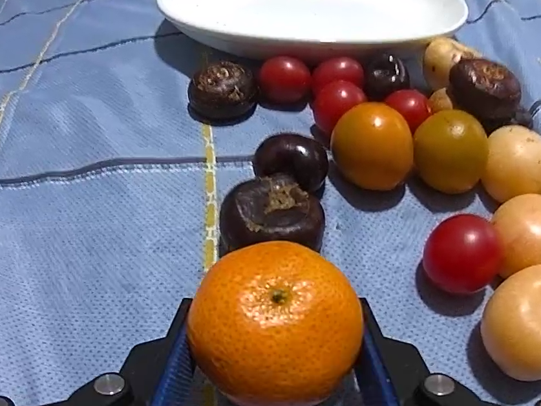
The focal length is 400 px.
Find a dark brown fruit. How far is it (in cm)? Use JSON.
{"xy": [295, 154], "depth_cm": 16.7}
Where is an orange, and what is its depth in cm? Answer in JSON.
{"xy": [273, 326], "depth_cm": 8.8}
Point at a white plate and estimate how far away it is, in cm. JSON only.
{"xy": [305, 2], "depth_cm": 32.5}
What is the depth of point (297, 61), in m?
0.216
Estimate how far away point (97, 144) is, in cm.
20.7
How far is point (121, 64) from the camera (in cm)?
27.6
